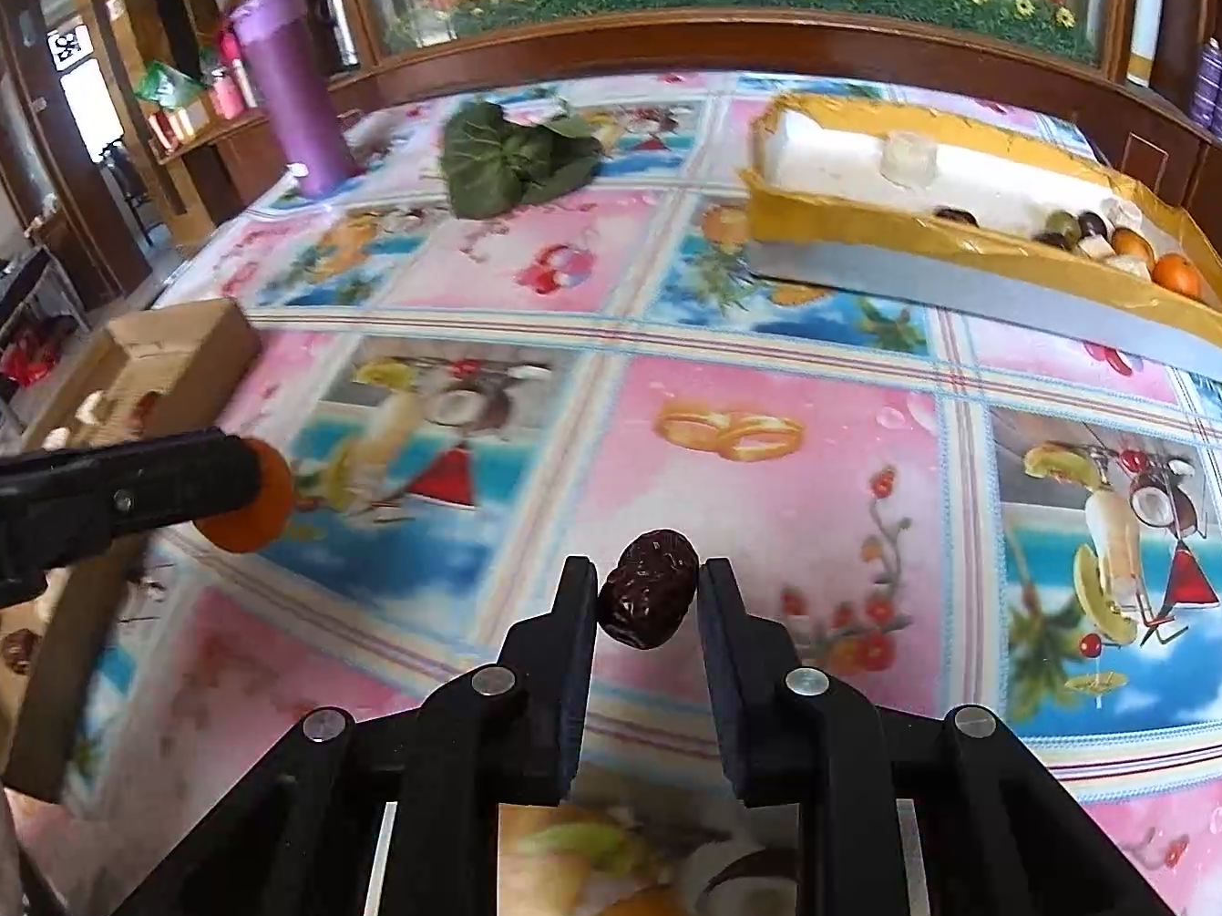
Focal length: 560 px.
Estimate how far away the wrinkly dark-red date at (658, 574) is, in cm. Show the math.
True size ≈ 2.9 cm
Edge pixels: (619, 643), (681, 534)
Size in pixels = √((681 − 619)² + (643 − 534)²) = 125 px
Depth = focal length × true size ÷ size in pixels = 560 × 2.9 ÷ 125 = 13.0 cm
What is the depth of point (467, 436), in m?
0.212
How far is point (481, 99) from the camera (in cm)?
48.7
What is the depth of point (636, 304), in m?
0.251
